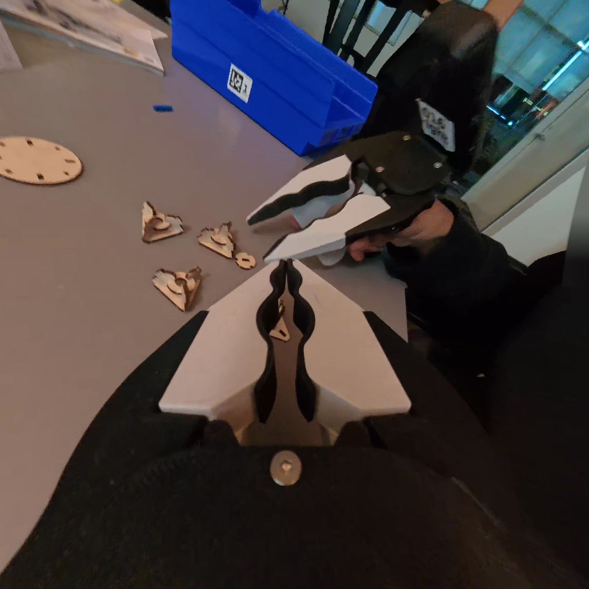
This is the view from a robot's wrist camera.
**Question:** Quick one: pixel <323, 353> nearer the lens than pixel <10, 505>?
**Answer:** Yes

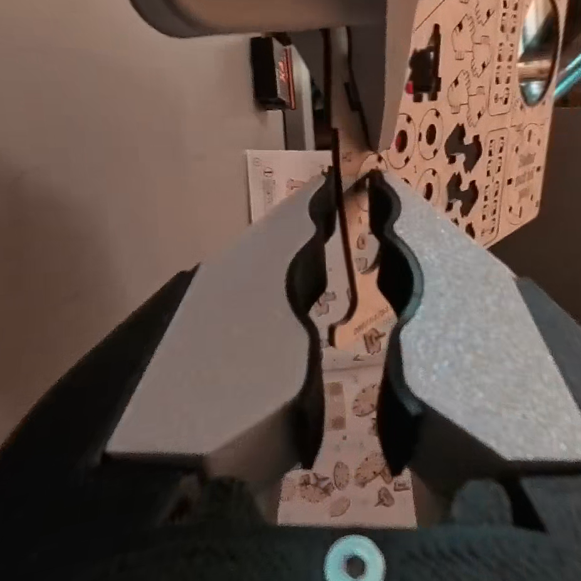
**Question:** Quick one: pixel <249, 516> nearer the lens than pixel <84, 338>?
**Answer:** Yes

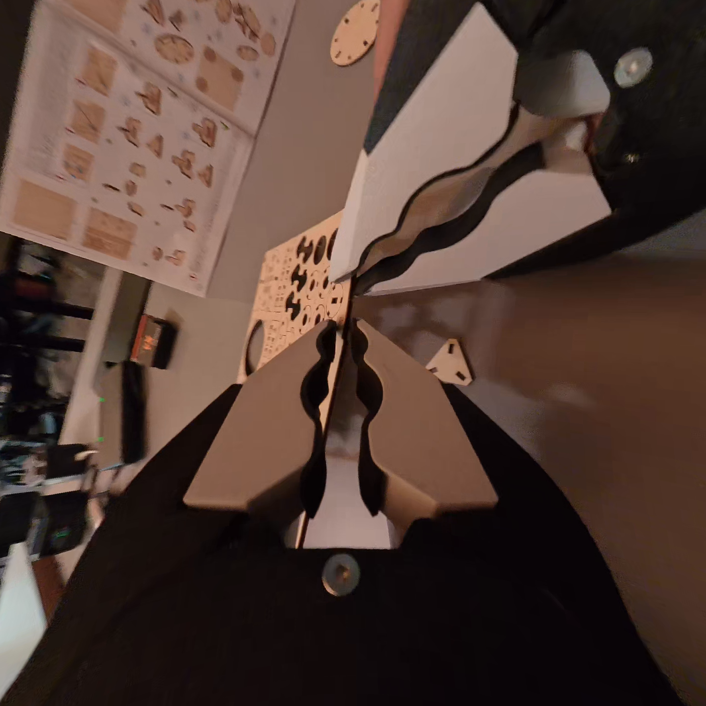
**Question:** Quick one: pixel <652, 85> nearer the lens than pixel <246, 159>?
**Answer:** Yes

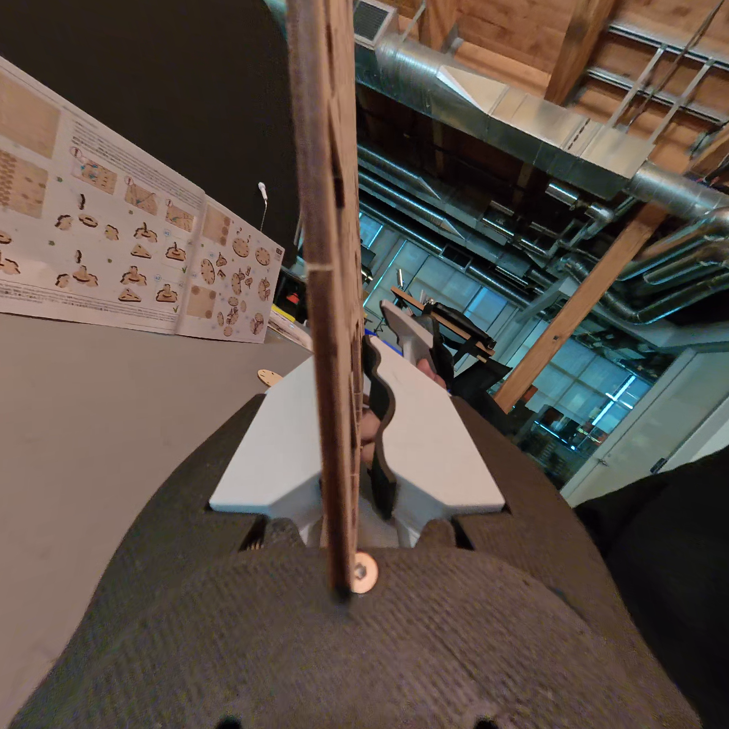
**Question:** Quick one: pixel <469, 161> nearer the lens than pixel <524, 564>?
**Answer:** No

